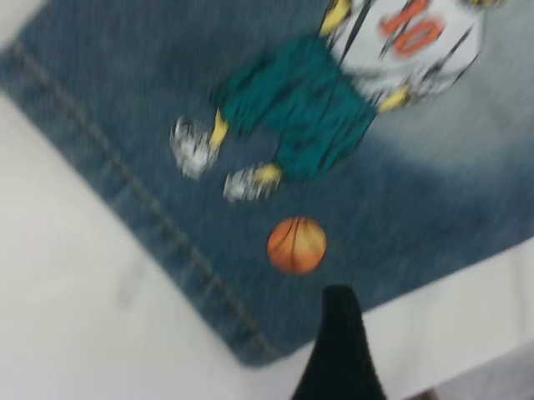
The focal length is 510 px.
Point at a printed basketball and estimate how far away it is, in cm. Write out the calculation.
Pixel: (297, 242)
Opposite edges: (267, 245), (325, 245)
Span in pixels = 325 − 267 = 58 px
Actual span ≈ 2.7 cm
Depth = focal length × actual span ÷ span in pixels = 510 × 2.7 ÷ 58 = 23.7 cm
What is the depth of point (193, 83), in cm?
22.7
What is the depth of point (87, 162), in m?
0.237
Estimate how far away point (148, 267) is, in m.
0.248
